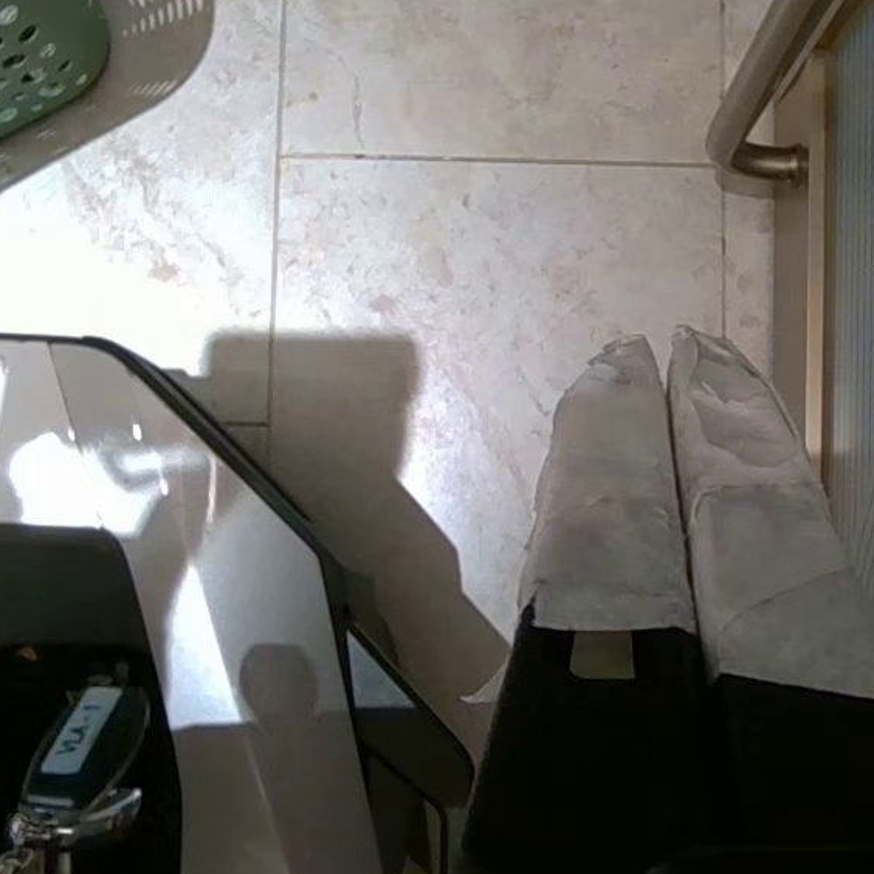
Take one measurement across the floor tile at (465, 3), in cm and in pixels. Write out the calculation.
True span ≈ 32.2 cm
Edges: (290, 3), (719, 3)
Apparent span = 719 − 290 = 429 px
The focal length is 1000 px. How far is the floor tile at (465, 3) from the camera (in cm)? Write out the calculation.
Depth = focal length × true span ÷ apparent span = 1000 × 32.2 ÷ 429 = 75.1 cm
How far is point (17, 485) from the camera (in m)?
0.470
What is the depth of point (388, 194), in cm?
73.3
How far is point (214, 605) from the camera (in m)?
0.474
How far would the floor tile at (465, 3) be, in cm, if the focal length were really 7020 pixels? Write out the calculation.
Depth = focal length × true span ÷ apparent span = 7020 × 32.2 ÷ 429 = 526.9 cm
